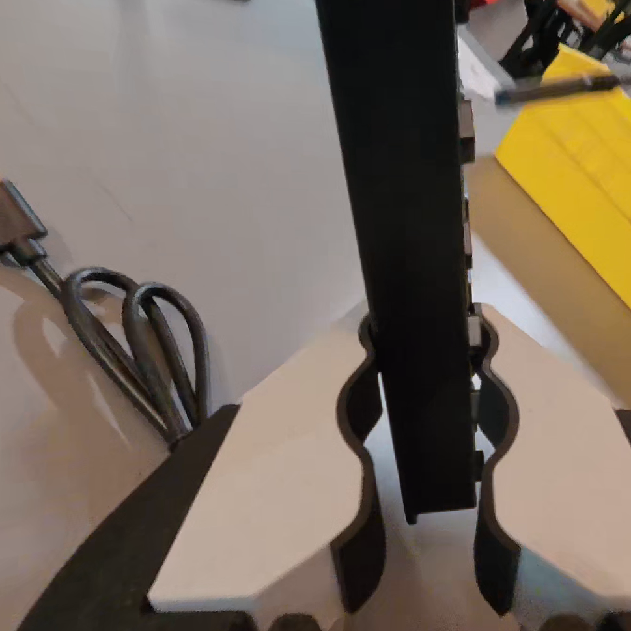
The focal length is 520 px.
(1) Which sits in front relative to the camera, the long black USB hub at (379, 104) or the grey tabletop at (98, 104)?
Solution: the long black USB hub
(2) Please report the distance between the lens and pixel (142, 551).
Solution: 0.074 meters
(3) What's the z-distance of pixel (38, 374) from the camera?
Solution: 0.163 meters
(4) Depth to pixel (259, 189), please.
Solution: 0.264 meters
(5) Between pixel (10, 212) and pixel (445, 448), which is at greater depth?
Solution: pixel (10, 212)
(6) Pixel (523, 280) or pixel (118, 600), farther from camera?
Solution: pixel (523, 280)
